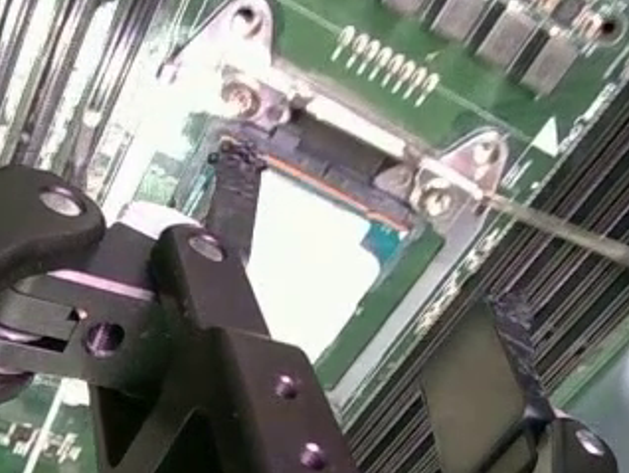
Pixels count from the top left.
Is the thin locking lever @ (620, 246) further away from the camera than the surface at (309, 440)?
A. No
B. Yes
B

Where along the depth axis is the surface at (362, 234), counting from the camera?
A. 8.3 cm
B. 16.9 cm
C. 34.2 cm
B

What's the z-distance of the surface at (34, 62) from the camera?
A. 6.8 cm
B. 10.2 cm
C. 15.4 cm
C

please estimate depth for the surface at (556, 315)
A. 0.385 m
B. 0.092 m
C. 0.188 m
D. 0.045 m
C

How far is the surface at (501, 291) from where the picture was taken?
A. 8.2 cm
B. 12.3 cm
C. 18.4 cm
C

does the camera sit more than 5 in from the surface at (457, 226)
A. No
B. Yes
B

